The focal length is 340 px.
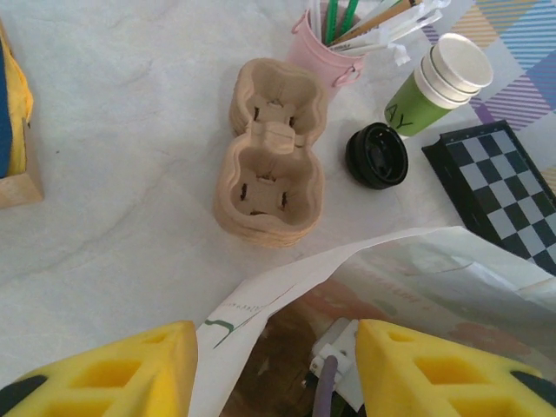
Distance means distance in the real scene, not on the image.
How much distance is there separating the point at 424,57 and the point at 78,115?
44.0cm

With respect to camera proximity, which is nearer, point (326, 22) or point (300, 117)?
point (300, 117)

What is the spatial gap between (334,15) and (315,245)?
0.30 meters

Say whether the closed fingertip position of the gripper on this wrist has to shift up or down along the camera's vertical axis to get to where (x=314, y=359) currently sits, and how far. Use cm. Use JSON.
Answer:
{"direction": "down", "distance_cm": 7.3}

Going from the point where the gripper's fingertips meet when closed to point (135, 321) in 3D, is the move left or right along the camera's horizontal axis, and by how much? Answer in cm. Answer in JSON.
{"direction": "left", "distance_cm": 13.3}

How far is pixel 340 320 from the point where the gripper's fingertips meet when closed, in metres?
0.19

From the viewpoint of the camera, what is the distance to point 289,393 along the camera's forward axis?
1.093 feet

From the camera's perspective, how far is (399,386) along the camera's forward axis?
0.06 meters

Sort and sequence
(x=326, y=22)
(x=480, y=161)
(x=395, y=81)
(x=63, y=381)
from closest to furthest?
(x=63, y=381), (x=326, y=22), (x=480, y=161), (x=395, y=81)

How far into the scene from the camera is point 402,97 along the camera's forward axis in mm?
495

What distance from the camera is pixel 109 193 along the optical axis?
1.190 feet

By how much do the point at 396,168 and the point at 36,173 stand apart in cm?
43.4

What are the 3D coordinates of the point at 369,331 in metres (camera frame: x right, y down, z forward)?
(0.023, 0.029, 0.082)

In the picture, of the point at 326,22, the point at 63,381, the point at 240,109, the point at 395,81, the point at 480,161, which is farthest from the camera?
the point at 395,81

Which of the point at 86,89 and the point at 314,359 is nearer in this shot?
the point at 314,359

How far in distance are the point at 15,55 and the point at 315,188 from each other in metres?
0.37

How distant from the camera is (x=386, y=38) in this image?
35.7 centimetres

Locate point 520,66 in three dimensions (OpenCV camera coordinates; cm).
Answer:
(46.5, -26.9, 63.4)

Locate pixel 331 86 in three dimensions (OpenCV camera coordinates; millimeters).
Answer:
(77, -162, 449)

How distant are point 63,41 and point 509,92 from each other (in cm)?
76.0

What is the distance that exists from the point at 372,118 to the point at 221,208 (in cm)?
34.1

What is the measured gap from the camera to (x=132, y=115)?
0.41m

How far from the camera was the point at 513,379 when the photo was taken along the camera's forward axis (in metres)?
0.06

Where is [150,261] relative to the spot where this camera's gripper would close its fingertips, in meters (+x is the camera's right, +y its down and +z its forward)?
(-0.127, 0.018, 0.258)

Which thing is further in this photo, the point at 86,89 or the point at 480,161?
the point at 480,161

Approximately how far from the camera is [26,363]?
28.5 cm

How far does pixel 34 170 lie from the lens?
1.050ft
